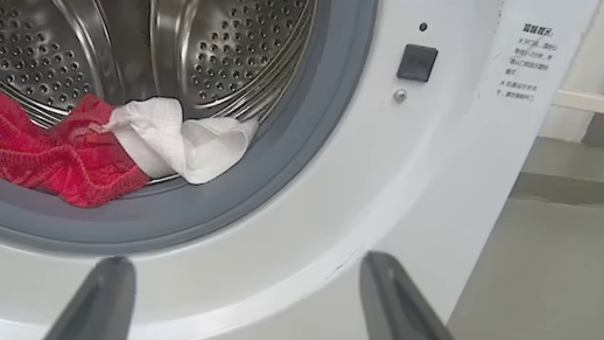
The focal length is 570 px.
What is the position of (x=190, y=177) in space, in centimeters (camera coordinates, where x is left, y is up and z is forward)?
(8.3, -0.6, 42.3)

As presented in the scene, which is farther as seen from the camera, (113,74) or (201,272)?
(113,74)

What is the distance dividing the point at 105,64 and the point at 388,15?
1.413 feet

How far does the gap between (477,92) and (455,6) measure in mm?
54

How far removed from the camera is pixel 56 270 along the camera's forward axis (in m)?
0.38

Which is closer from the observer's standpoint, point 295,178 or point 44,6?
point 295,178

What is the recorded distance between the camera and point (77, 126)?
439 millimetres

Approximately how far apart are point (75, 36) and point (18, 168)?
0.30m

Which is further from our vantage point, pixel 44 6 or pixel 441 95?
pixel 44 6

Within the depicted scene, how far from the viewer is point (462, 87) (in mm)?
378

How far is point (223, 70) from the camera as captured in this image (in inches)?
27.69

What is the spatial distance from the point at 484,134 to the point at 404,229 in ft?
0.27

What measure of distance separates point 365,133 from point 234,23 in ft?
1.16

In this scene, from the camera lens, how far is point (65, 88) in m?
0.68

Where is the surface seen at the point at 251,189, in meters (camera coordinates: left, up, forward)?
(0.034, -0.015, 0.387)

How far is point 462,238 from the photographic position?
0.43m

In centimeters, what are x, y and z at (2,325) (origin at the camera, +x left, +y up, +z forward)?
(21.7, -11.3, 38.7)

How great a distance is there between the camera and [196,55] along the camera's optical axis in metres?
0.69

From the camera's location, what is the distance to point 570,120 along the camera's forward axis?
1735 mm

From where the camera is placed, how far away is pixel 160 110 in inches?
16.69

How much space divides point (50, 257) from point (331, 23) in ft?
0.80
